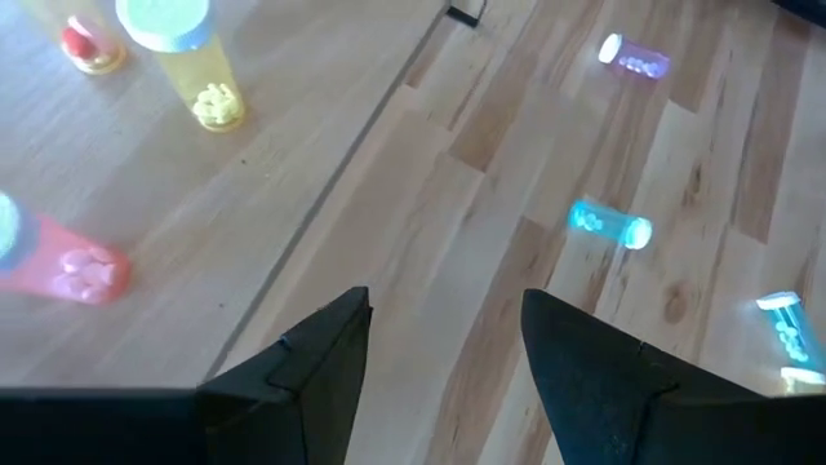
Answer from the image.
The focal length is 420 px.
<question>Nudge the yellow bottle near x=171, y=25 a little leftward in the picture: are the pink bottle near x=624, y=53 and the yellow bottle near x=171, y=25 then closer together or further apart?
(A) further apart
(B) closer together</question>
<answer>(A) further apart</answer>
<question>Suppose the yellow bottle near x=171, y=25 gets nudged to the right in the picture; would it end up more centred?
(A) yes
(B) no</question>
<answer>(A) yes</answer>
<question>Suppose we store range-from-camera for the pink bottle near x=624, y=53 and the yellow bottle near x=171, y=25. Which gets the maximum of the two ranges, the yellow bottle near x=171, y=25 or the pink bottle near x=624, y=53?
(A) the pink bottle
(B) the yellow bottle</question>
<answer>(A) the pink bottle</answer>
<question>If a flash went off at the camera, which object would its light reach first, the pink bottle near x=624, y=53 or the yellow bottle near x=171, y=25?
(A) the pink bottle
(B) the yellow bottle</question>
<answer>(B) the yellow bottle</answer>
